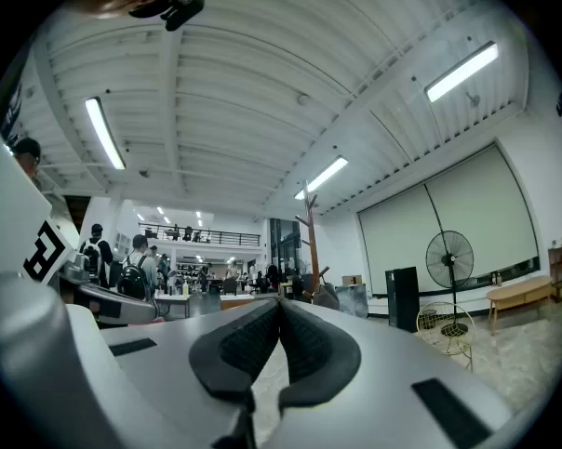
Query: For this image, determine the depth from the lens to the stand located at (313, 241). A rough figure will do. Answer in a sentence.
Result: The stand located at (313, 241) is at a depth of 3 feet.
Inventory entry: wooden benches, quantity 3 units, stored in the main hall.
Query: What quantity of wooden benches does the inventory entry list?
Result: The entry lists 3 units of wooden benches.
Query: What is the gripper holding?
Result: Nothing.
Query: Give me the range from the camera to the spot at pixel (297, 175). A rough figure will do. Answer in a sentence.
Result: Along the camera's viewing axis, the spot at pixel (297, 175) is 9 feet out.
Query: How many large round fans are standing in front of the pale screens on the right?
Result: One fan.
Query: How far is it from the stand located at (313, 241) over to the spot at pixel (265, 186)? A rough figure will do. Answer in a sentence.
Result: The real-world distance between the stand located at (313, 241) and the spot at pixel (265, 186) is approximately 8 feet.
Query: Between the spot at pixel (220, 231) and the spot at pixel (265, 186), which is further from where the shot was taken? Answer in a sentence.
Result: Of the pair the spot at pixel (265, 186) and the spot at pixel (220, 231), the one farther out is the spot at pixel (220, 231).
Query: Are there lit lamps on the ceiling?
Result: Yes, several long lamps on the ceiling are lit.
